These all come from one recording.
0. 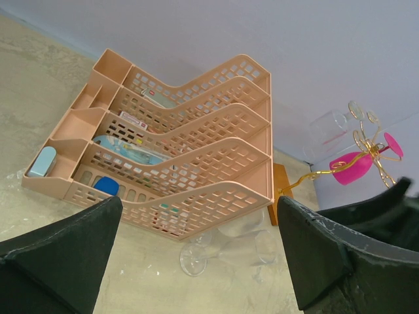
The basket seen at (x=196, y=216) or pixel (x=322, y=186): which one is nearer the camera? The basket seen at (x=196, y=216).
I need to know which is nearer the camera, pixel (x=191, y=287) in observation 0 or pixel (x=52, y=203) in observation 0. Pixel (x=52, y=203) in observation 0.
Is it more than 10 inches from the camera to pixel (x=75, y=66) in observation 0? Yes.
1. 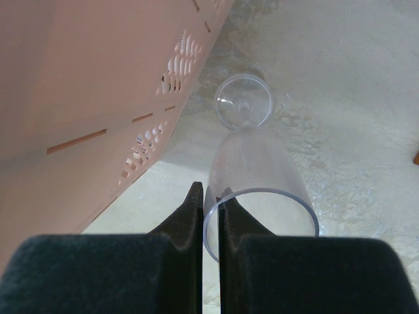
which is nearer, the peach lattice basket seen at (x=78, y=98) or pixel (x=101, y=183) The peach lattice basket seen at (x=78, y=98).
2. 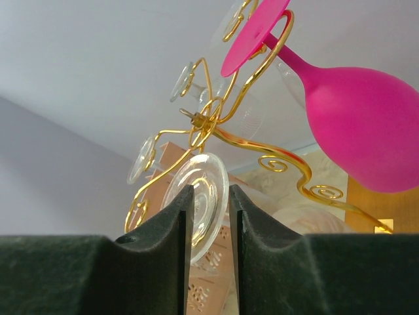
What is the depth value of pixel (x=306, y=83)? 7.3 inches.
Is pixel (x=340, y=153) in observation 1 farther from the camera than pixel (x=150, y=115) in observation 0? No.
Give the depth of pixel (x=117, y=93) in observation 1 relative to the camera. 4.6 inches.
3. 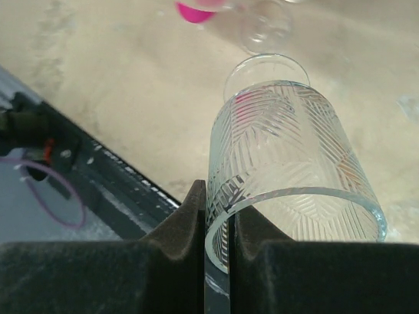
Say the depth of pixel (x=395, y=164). 12.0 inches.
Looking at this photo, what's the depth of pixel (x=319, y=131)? 4.8 inches.
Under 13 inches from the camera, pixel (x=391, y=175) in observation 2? Yes.
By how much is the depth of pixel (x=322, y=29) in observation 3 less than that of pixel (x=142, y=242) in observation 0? 7.2 inches.
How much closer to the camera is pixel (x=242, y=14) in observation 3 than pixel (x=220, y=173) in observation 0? 4.0 inches.
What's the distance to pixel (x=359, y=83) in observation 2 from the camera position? 6.8 inches.
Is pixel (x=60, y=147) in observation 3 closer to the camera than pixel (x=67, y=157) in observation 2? Yes.
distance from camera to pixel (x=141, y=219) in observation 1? 14.5 inches.
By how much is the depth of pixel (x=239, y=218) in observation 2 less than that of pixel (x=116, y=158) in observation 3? 15.4 inches.
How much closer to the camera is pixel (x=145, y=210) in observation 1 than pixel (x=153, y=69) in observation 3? 3.1 inches.
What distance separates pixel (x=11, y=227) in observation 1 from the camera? 3.5 inches.
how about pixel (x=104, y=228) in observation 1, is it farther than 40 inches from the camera No.
